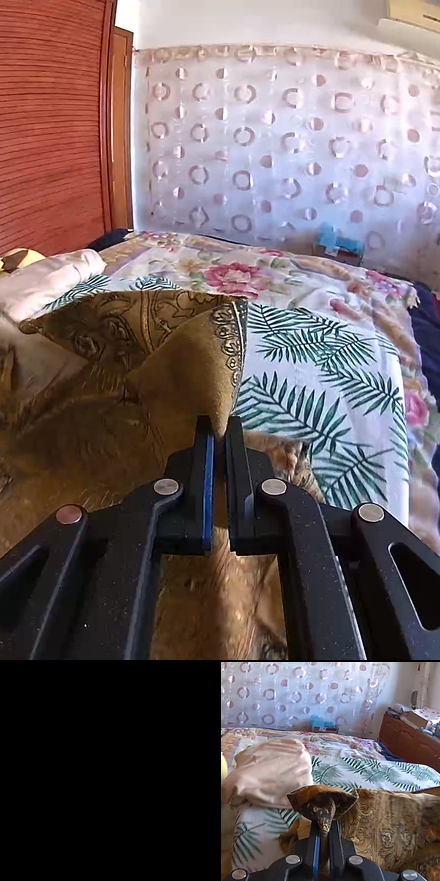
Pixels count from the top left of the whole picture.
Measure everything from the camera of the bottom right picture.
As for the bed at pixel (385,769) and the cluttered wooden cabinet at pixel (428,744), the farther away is the cluttered wooden cabinet.
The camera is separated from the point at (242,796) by 0.27 m.
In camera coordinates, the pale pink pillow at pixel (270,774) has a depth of 0.32 m.
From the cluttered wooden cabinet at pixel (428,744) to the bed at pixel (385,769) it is 1.42 m.
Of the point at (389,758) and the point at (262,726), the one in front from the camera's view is the point at (389,758).
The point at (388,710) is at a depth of 2.29 m.
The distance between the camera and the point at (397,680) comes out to 2.12 m.
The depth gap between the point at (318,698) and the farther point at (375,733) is 0.43 m.
